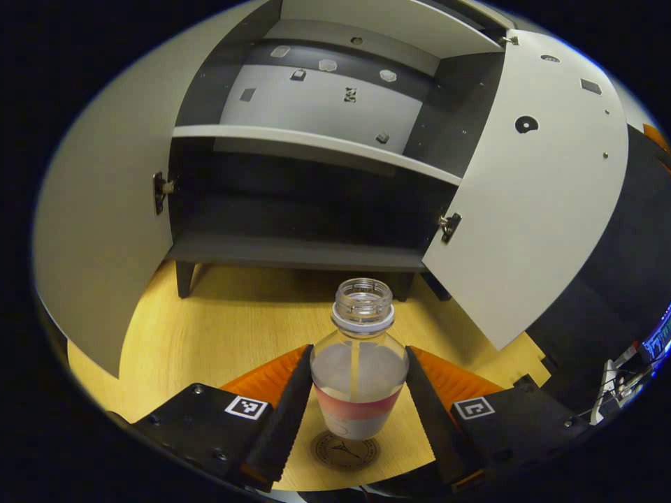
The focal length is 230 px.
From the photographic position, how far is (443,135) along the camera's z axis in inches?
14.63

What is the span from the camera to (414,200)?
431mm

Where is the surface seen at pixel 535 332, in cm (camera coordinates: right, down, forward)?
(72.2, 34.0, 51.9)

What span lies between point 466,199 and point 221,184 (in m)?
0.50

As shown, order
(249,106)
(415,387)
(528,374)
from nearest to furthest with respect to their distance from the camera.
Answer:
(415,387) → (528,374) → (249,106)

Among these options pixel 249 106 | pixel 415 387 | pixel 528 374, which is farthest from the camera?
pixel 249 106

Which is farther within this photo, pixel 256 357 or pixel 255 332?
pixel 255 332

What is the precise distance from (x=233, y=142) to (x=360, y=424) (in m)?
0.56

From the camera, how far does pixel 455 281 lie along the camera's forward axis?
0.30 metres

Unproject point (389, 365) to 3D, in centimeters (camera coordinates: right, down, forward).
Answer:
(2.8, 7.1, 10.5)

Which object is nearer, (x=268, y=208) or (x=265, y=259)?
(x=265, y=259)

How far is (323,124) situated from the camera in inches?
17.93

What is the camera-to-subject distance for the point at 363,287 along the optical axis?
11.5cm

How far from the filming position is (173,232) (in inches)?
11.19

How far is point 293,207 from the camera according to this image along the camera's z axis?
44.8cm

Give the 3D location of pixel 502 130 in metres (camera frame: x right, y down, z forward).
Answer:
(0.244, -0.214, 0.220)

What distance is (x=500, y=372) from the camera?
0.919 ft

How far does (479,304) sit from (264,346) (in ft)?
1.00

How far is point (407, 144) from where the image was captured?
1.653 feet

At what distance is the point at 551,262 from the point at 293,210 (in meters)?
0.43

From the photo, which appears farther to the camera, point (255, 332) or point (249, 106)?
point (249, 106)

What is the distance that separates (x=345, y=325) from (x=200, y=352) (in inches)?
10.74

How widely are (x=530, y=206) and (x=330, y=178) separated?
1.366 ft
